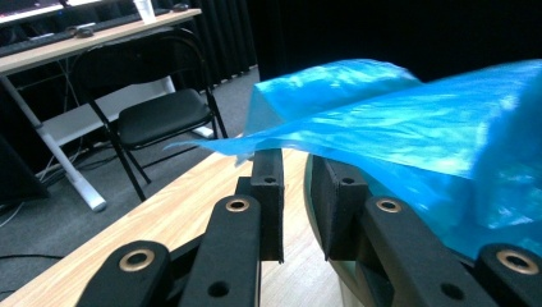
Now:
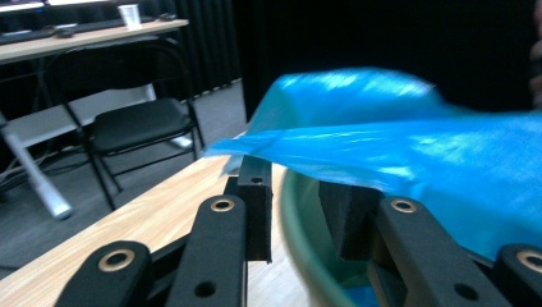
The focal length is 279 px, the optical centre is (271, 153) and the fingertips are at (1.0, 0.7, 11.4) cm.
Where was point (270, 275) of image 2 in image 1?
[298, 260]
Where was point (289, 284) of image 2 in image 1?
[318, 268]
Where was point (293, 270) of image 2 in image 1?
[320, 254]
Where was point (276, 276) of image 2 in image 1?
[305, 261]
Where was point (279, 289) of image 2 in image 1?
[308, 273]
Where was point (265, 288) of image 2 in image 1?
[293, 272]
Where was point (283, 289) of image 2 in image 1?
[312, 273]
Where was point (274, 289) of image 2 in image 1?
[302, 273]
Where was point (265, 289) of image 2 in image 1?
[293, 273]
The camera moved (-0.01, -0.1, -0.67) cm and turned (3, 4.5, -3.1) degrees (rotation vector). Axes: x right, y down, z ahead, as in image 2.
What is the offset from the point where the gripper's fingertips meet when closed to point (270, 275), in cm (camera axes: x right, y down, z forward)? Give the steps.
Same point in image 1: (298, 260)
Lens distortion: small
Corrected for the turn = (298, 260) rotated by (-3, -4.5, 3.1) degrees = (270, 277)
Disparity in y = 277 - 275 = 2 px, too small to triangulate
Depth by eye ~ 34.0 cm
Right of the camera = (x - centre x) * depth / focal length = (270 - 271) * 34.0 / 279 = -0.1 cm
Down from the camera = (y - centre y) * depth / focal length = (275 - 153) * 34.0 / 279 = 14.9 cm
Offset = (right, down, depth) - fingertips = (-0.1, 14.9, 34.0) - (1.0, 0.7, 11.4) = (-1.1, 14.2, 22.6) cm
Is that point where the fingertips would close? no
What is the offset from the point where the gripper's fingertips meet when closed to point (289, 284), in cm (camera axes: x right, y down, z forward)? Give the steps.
Same point in image 1: (318, 268)
Lens distortion: small
Corrected for the turn = (318, 268) rotated by (-3, -4.5, 3.1) degrees = (290, 286)
Disparity in y = 286 - 284 = 2 px, too small to triangulate
Depth by eye ~ 32.9 cm
Right of the camera = (x - centre x) * depth / focal length = (289 - 271) * 32.9 / 279 = 2.1 cm
Down from the camera = (y - centre y) * depth / focal length = (284 - 153) * 32.9 / 279 = 15.4 cm
Offset = (right, down, depth) - fingertips = (2.1, 15.4, 32.9) - (1.0, 0.7, 11.4) = (1.1, 14.7, 21.5) cm
Is that point where the fingertips would close? no
